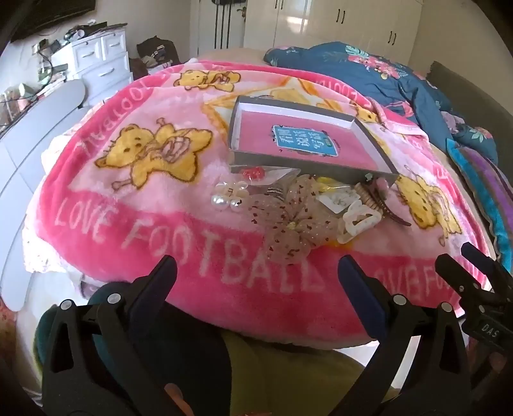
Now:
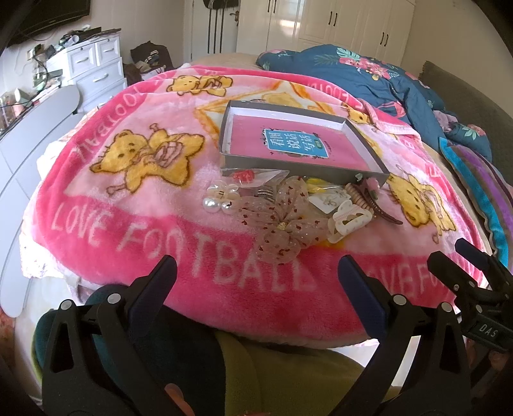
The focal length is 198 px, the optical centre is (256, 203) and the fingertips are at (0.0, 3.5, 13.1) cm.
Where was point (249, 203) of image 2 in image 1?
[259, 201]
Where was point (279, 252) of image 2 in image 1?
[289, 253]
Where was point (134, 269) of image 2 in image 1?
[139, 267]
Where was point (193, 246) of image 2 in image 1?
[201, 244]
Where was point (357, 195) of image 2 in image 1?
[366, 195]
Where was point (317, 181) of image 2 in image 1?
[327, 180]
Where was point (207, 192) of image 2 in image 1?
[215, 189]
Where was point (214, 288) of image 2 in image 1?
[222, 288]
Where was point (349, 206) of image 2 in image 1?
[359, 206]
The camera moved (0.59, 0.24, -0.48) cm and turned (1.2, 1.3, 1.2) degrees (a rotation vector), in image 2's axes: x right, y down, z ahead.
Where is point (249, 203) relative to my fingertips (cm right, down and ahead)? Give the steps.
Same point in image 1: (259, 201)
Lens distortion: small
Without the rotation = (259, 201) rotated by (-1.2, -1.3, -1.2) degrees = (255, 205)
Shift in x = 255 - 249 = 6 px, too small to triangulate
Depth by eye ≈ 21.8 cm
Right of the camera = (x - centre x) · depth / focal length = (249 - 256) · 21.8 / 198 = -0.8 cm
Down from the camera = (y - centre y) · depth / focal length = (203 - 203) · 21.8 / 198 = 0.0 cm
Offset = (right, down, depth) - fingertips = (-0.8, 0.0, 21.8) - (0.0, 3.5, 13.1) = (-0.8, -3.5, 8.7) cm
Between the fingers? no
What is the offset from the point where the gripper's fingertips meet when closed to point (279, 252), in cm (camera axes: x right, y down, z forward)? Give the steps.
Same point in image 1: (289, 253)
Lens distortion: small
Without the rotation = (289, 253) rotated by (-1.2, -1.3, -1.2) degrees = (286, 257)
Shift in x = 286 - 279 = 7 px, too small to triangulate
Depth by eye ≈ 19.3 cm
Right of the camera = (x - centre x) · depth / focal length = (279 - 256) · 19.3 / 198 = 2.2 cm
Down from the camera = (y - centre y) · depth / focal length = (252 - 203) · 19.3 / 198 = 4.8 cm
Offset = (right, down, depth) - fingertips = (2.2, 4.8, 19.3) - (0.0, 3.5, 13.1) = (2.2, 1.3, 6.2) cm
Between the fingers? no
